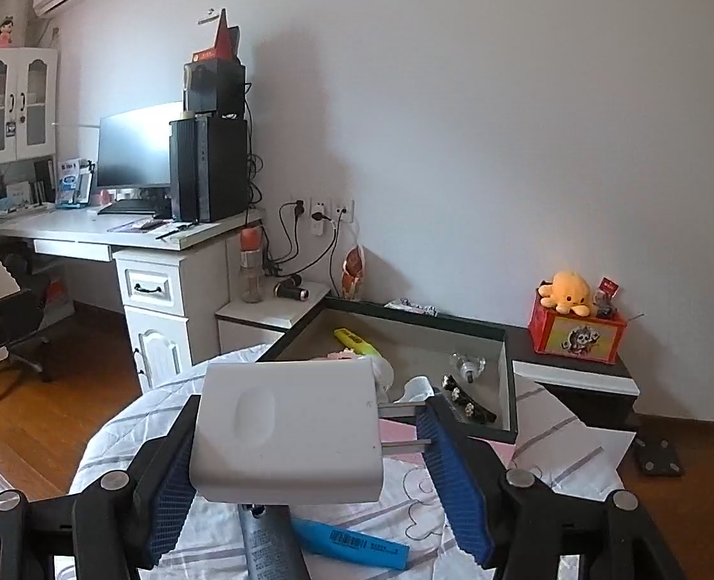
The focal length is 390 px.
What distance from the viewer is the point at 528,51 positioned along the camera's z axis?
3.637ft

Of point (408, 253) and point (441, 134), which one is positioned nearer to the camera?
point (441, 134)

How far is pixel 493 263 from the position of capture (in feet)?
4.526

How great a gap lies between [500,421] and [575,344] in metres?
0.963

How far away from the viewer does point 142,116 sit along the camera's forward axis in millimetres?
1358

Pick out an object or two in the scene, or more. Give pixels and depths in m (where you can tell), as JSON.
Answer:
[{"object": "pink-fronted box", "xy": [510, 384], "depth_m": 0.410}, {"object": "low dark shelf", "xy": [571, 371], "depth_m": 1.119}, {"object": "grey cylinder", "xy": [274, 556], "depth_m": 0.227}, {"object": "yellow marker", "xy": [357, 342]}, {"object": "white desk", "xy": [144, 250], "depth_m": 1.093}, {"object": "blue marker", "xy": [354, 543], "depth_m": 0.253}]

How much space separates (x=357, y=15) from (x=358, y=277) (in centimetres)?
100.3

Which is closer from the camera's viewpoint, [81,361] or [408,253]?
[408,253]

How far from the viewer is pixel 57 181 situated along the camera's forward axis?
174.3 cm

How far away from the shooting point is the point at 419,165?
52.72 inches

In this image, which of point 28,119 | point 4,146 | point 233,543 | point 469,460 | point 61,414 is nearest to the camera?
point 469,460

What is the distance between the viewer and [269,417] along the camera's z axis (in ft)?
0.307

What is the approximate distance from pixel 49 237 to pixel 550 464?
168.3 centimetres

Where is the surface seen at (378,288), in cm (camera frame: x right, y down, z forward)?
(8.4, -0.7, 151.9)

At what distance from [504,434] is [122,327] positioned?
86.94 inches

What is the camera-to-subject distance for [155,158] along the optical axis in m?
1.401

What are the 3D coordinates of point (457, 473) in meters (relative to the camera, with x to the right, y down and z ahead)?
(0.023, 0.041, 0.080)

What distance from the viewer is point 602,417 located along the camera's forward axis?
106.6 centimetres
